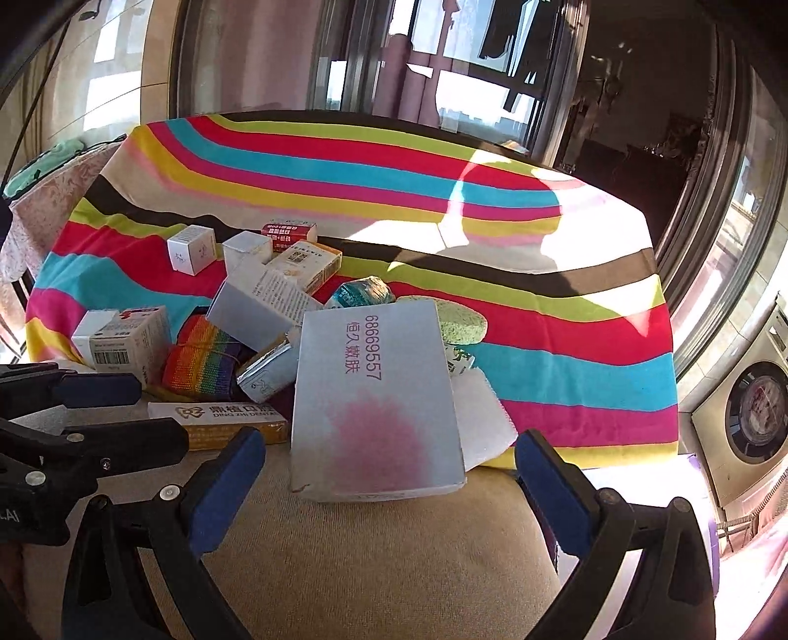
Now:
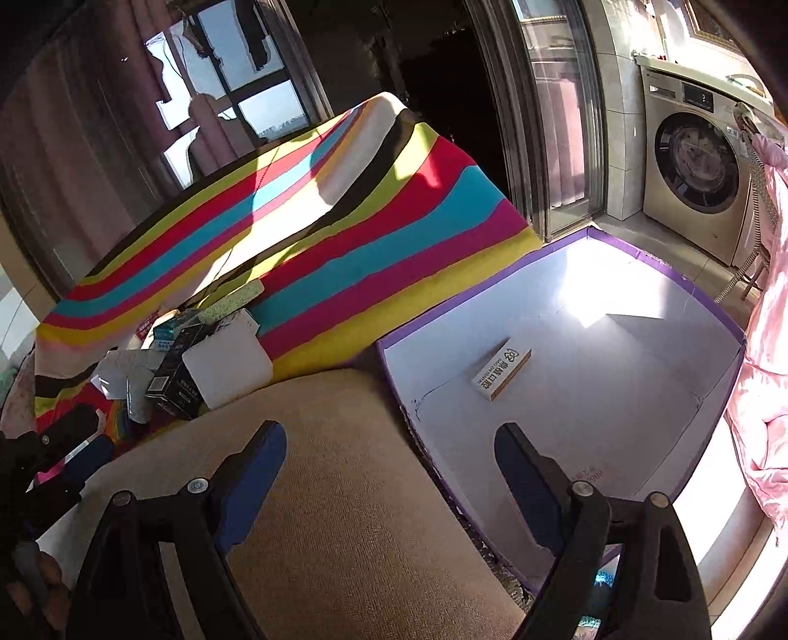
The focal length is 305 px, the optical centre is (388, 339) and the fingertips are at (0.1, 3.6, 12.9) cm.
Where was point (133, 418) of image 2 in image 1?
[244, 387]
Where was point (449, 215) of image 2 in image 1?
[638, 384]
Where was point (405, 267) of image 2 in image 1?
[606, 421]
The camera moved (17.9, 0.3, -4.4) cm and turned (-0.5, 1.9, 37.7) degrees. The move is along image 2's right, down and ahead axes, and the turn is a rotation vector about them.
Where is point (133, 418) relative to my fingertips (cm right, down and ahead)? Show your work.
Same point in image 1: (244, 387)
Lens distortion: too large to triangulate
Depth ~ 20.1 cm
Right of the camera ~ -23.8 cm
Down from the camera ~ 7.3 cm
From the fingertips = (right, down, depth) - fingertips = (-23.8, 7.3, 20.1) - (0.1, 3.6, 12.9) = (-23.9, 3.7, 7.2) cm
Between the fingers? no
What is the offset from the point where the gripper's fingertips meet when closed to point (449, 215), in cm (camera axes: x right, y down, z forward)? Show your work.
Same point in image 1: (638, 384)
Lens distortion: too large to triangulate
Depth ~ 30.8 cm
Right of the camera ~ 6.7 cm
Down from the camera ~ -13.6 cm
From the fingertips = (right, down, depth) - fingertips = (6.7, -13.6, 30.8) - (0.1, 3.6, 12.9) = (6.6, -17.2, 17.9) cm
Between the fingers? no
